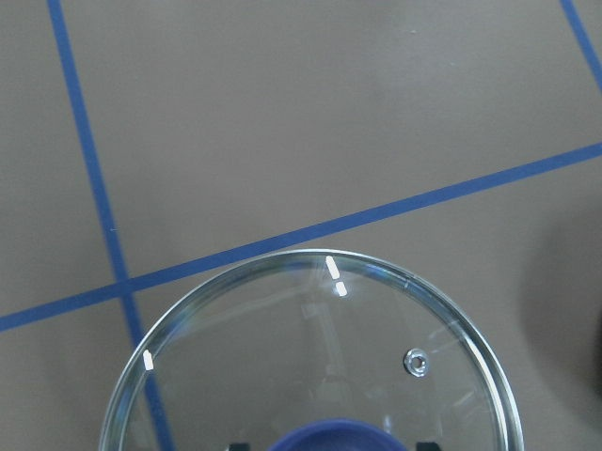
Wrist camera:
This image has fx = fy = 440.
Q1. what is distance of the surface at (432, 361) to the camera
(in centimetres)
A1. 23.4 centimetres

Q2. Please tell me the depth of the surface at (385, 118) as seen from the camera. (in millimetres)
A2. 336 millimetres

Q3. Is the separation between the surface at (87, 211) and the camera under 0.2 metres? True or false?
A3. false

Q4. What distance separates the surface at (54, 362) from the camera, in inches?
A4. 12.2 inches

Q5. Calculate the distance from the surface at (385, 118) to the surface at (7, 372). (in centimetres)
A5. 33.2 centimetres

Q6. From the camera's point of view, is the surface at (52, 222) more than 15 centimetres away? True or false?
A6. true

